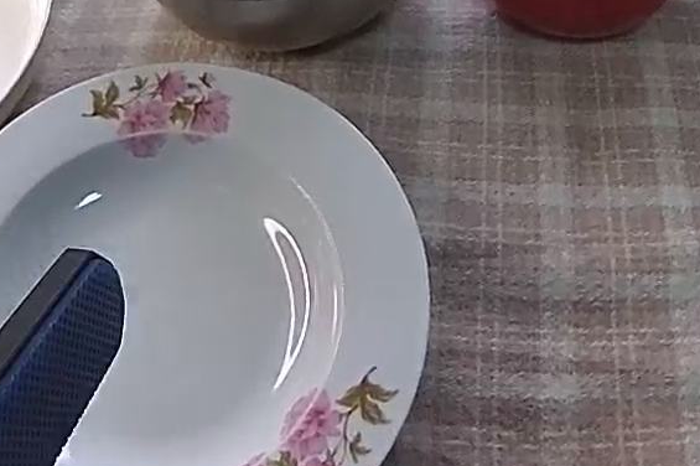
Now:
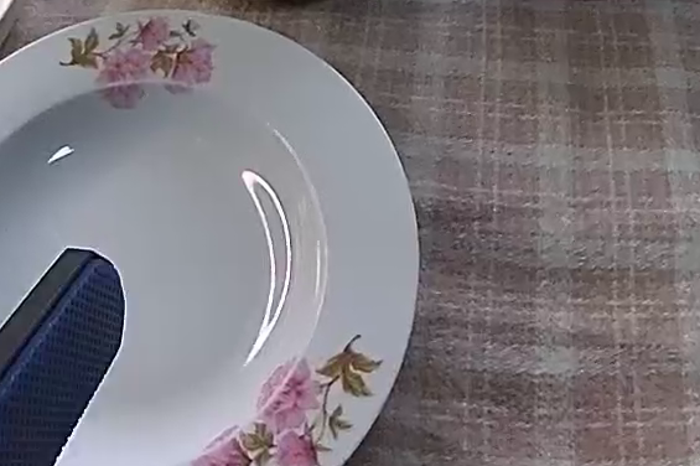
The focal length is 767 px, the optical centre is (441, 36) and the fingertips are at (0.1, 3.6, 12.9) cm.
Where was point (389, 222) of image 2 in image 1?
[400, 262]
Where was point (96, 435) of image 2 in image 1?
[128, 464]
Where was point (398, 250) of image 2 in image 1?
[410, 287]
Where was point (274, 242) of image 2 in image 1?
[293, 283]
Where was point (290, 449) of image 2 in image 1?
out of view
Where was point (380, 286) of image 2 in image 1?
[394, 322]
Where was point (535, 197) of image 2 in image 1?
[537, 234]
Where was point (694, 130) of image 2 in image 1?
[686, 167]
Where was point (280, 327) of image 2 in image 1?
[301, 362]
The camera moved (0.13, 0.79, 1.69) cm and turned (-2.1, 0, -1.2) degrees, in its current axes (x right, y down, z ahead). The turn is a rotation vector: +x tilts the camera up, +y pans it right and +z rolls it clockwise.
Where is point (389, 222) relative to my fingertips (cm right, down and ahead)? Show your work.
Same point in image 1: (400, 262)
Lens distortion: small
Without the rotation = (400, 262) rotated by (2.1, 0, 1.2) degrees = (396, 231)
Disparity in y = 231 - 222 = 9 px, too small to triangulate
Depth by eye: about 23.4 cm
Right of the camera = (x - centre x) * depth / focal length = (389 - 441) * 23.4 / 767 = -1.6 cm
Down from the camera = (y - centre y) * depth / focal length = (222 - 36) * 23.4 / 767 = 5.7 cm
From the fingertips = (right, down, depth) - fingertips = (-1.6, 5.7, 23.4) - (0.1, 3.6, 12.9) = (-1.7, 2.1, 10.5) cm
If I closed now, would that point be between the fingertips? no
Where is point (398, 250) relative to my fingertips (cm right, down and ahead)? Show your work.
Same point in image 1: (410, 287)
Lens distortion: small
Without the rotation = (410, 287) rotated by (2.1, 0, 1.2) degrees = (405, 256)
Disparity in x = 405 - 398 = 7 px, too small to triangulate
Depth by eye: about 22.7 cm
Right of the camera: about -1.3 cm
Down from the camera: about 6.5 cm
From the fingertips = (right, down, depth) - fingertips = (-1.3, 6.5, 22.7) - (0.1, 3.6, 12.9) = (-1.4, 2.9, 9.8) cm
If I closed now, would that point be between the fingertips? no
